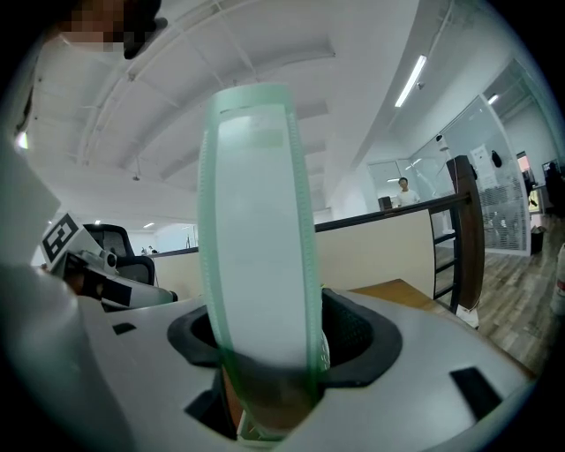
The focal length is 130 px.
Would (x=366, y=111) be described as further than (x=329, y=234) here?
Yes

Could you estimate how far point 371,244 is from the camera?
506 mm

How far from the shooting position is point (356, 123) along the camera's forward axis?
64.06 inches

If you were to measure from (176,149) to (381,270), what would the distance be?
4.49 metres

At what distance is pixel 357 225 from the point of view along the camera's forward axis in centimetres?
52.6

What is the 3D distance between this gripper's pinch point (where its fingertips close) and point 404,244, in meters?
0.66

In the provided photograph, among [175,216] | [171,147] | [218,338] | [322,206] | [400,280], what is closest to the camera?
[218,338]

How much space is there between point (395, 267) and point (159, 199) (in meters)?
6.12

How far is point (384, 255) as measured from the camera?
487 millimetres

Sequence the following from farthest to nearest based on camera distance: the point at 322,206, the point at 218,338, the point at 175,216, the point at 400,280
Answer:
1. the point at 322,206
2. the point at 175,216
3. the point at 400,280
4. the point at 218,338

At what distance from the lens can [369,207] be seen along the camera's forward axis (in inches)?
102.64

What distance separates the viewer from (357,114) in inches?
57.68

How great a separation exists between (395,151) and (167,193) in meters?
7.32

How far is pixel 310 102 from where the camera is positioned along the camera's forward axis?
2303 mm

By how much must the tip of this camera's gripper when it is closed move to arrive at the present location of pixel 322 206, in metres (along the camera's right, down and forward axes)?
(2.119, -0.945, 6.447)

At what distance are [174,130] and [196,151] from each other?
37.24 inches

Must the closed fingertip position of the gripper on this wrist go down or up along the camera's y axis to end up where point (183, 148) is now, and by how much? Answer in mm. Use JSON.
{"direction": "up", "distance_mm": 2057}

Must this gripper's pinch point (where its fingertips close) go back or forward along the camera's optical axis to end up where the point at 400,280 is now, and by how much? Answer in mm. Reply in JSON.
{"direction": "forward", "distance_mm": 305}

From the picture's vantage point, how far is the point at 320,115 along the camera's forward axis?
2.54 meters

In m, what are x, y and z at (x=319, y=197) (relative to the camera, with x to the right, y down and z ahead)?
(1.918, -1.332, 6.497)

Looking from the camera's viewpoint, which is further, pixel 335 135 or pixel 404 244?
pixel 335 135

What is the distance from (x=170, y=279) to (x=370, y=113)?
263.8cm

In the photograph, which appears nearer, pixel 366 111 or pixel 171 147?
pixel 366 111

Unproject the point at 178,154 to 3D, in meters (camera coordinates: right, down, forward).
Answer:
(-2.849, -1.942, 2.917)

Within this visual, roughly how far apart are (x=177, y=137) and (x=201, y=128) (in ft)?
2.16

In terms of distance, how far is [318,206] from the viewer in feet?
21.56

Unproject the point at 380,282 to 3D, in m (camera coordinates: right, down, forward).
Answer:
(0.439, 0.257, 0.477)
